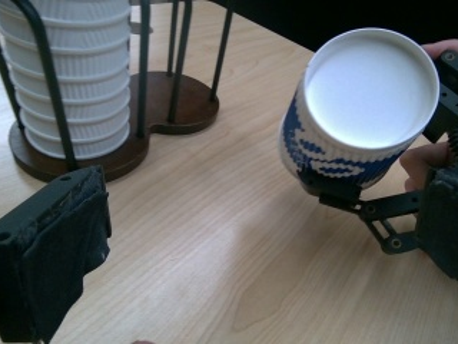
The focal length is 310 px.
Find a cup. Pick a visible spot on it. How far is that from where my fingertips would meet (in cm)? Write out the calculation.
Where the fingertips would meet: at (258, 177), depth ≈ 11.2 cm
Cup: at (359, 112), depth ≈ 14.7 cm
Forward = object depth - fingertip depth = 14.7 - 11.2 = 3.5 cm
Right of the fingertips ≈ 5.2 cm
Down from the fingertips ≈ -3.0 cm
Total distance = sqrt(forward^2 + right^2 + down^2) = sqrt(3.5^2 + 5.2^2 + (-3.0)^2) = 6.9 cm
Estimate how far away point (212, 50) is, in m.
0.471
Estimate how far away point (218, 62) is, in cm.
31.2
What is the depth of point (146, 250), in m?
0.205
